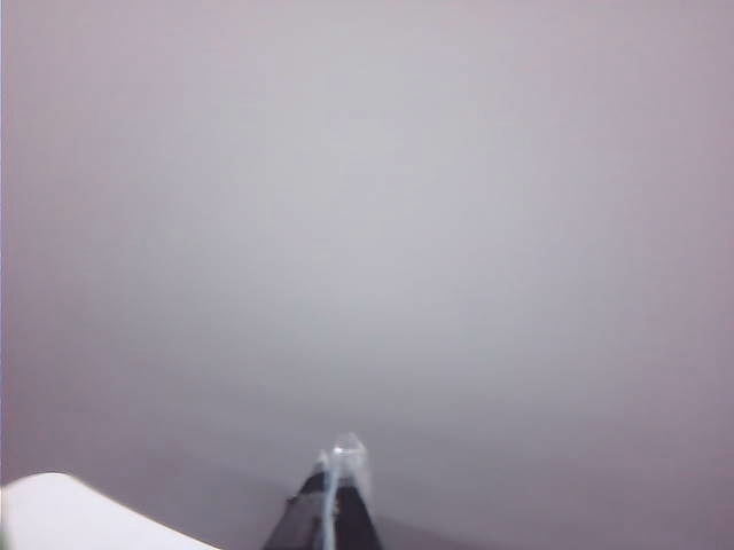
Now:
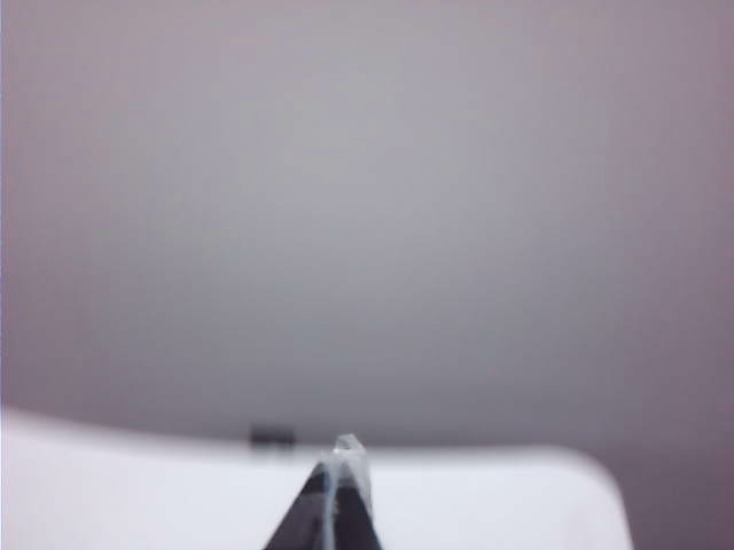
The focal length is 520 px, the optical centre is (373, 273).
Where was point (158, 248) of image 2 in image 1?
[256, 326]
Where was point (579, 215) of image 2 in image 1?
[690, 390]
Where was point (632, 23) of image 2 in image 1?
out of view
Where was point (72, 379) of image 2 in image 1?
[152, 423]
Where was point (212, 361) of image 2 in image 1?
[285, 438]
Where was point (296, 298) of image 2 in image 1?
[378, 400]
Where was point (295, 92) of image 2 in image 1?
[415, 218]
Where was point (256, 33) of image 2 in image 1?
[388, 161]
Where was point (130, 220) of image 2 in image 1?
[235, 297]
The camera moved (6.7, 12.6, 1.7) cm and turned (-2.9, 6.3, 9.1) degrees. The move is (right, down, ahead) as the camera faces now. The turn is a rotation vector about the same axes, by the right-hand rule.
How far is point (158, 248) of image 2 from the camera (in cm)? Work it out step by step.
Same point in image 1: (256, 326)
Lens distortion: small
Without the rotation = (256, 326) rotated by (2.9, -6.3, -9.1) degrees = (203, 324)
Disparity in y = 324 - 248 = 76 px
Pixels from centre = 324 - 273 = 51 px
Depth = (focal length * move down - pixels from centre * move ahead) / disparity = (520 * 12.6 - 51 * 1.7) / 76 = (6552 - 86.7) / 76 = 6465.3 / 76 = 85.1 cm
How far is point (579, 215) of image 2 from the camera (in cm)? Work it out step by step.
Same point in image 1: (690, 390)
Lens distortion: small
Without the rotation = (690, 390) rotated by (2.9, -6.3, -9.1) degrees = (626, 313)
Disparity in y = 313 - 215 = 98 px
Pixels from centre = 313 - 273 = 40 px
Depth = (focal length * move down - pixels from centre * move ahead) / disparity = (520 * 12.6 - 40 * 1.7) / 98 = (6552 - 68) / 98 = 6484 / 98 = 66.2 cm
